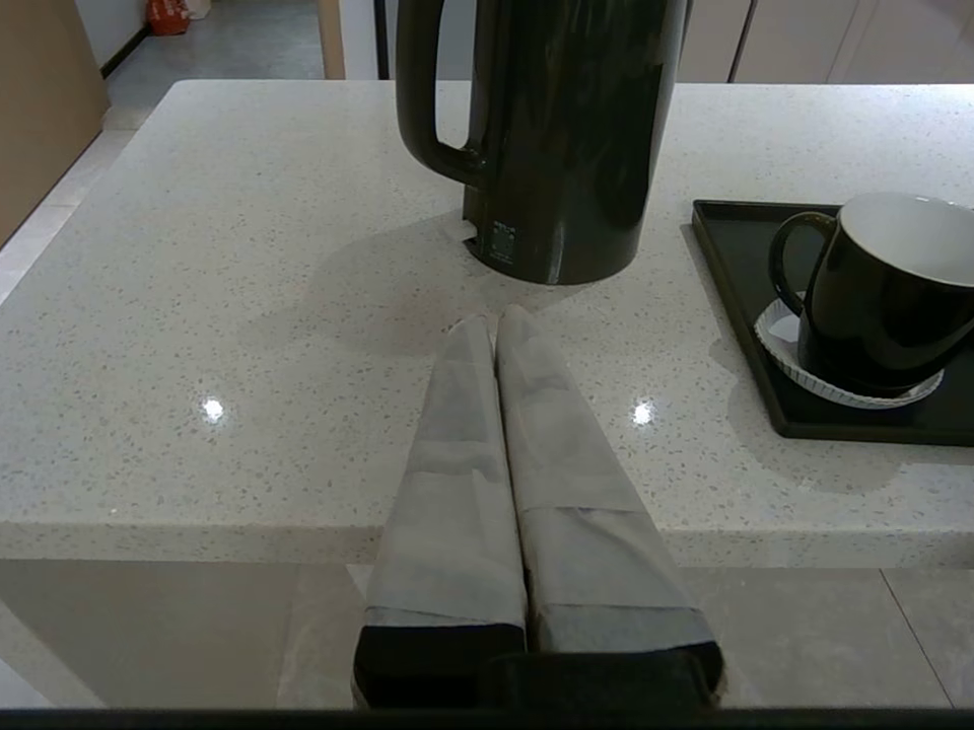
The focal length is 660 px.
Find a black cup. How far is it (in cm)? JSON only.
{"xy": [924, 305], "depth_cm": 32.6}
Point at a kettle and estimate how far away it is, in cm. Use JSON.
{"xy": [573, 57], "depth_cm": 38.2}
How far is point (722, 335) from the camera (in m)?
0.447
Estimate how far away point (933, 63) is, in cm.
162.9
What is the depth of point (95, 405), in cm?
39.4
